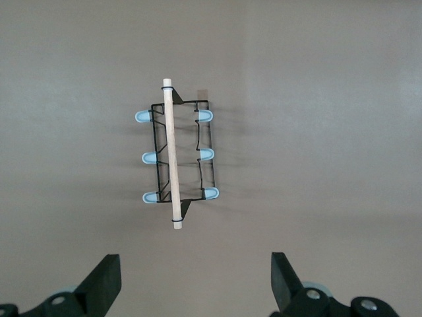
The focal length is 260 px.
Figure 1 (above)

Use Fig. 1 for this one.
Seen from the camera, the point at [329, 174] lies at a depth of 602 millimetres.
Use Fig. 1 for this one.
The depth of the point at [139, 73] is 588 millimetres.
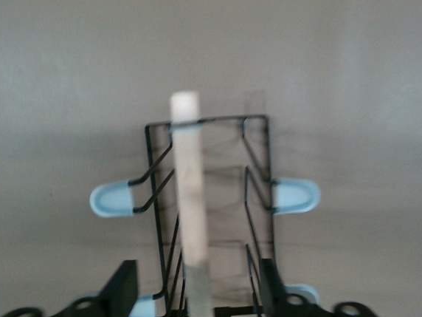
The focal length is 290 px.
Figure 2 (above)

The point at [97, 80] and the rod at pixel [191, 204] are 223 millimetres apart.
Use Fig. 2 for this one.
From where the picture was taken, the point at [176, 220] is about 331 millimetres away.
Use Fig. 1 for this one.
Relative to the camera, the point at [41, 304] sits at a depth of 102 millimetres.
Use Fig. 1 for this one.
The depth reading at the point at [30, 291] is 631 millimetres.
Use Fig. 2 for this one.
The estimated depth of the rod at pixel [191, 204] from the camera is 153 millimetres.
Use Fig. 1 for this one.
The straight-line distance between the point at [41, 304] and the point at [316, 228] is 611 millimetres.
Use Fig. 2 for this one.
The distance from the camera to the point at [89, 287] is 348 millimetres.
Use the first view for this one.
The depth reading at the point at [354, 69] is 582 millimetres.
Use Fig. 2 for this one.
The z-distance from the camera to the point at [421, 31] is 286 millimetres.
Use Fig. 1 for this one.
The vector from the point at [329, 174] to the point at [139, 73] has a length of 504 millimetres.
